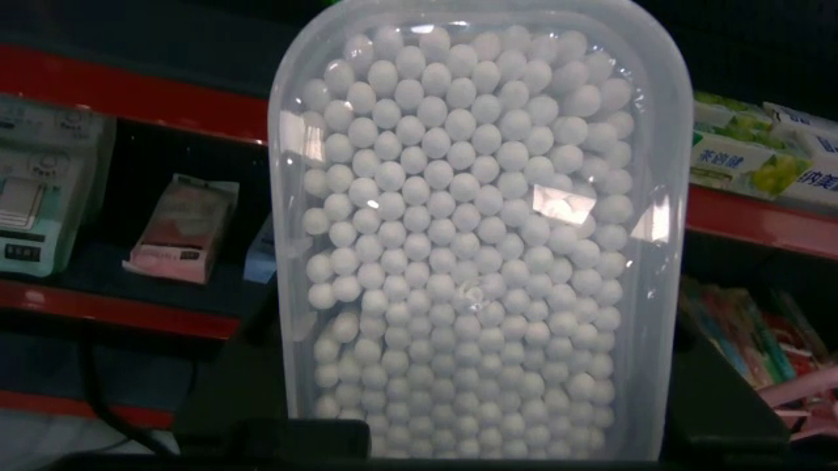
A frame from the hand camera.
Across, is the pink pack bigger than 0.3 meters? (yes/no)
No.
